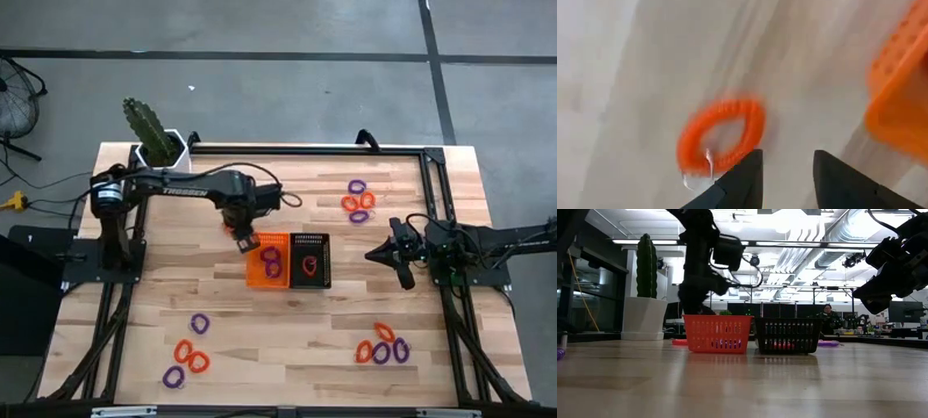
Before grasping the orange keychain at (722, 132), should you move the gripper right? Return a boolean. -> False
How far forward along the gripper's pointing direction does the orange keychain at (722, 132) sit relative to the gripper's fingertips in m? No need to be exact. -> 0.06
